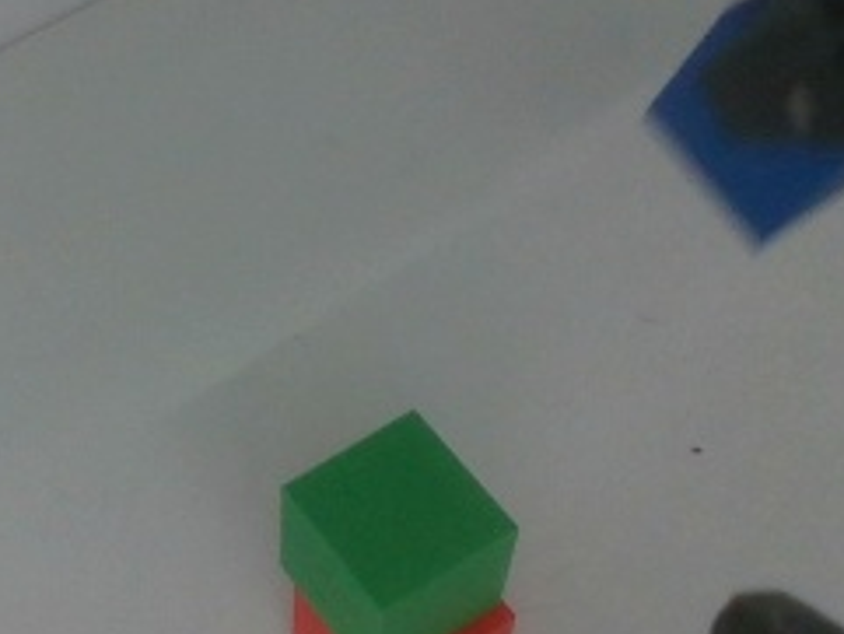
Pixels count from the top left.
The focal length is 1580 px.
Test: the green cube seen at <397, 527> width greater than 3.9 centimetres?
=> Yep
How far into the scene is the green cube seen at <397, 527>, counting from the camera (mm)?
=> 450 millimetres.
